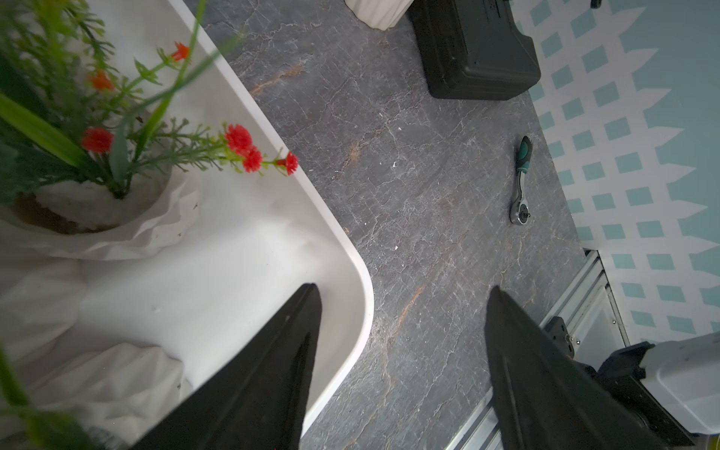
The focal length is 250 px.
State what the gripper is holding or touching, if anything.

Nothing; it's open and empty.

Is point column 123, row 324 or point column 314, row 22 the nearer one?

Point column 123, row 324.

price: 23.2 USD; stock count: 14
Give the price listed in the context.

23.2 USD

Under 40 cm from the camera, point column 395, row 363?

Yes.

Is the ratchet at column 522, row 179 nearer than 20 cm to the camera or not?

No.

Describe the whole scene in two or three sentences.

A grey, marble-patterned surface holds a white bin with potted artificial plants in it, some with small red flowers. A black case and a ratchet with a green and black handle lie on the surface to the right of the bin. A white lattice fence pattern on a pale blue-green background runs along the right side, and two dark gripper fingers reach in from the bottom.

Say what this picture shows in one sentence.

It shows a robot gripper's view of a grey marbled surface with a white bin of potted artificial plants, a black case and a ratchet.

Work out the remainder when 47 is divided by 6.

The remainder is 5.

Checking: how far is point column 644, row 351 from my camera right now? (in cm)

About 28.2 cm.

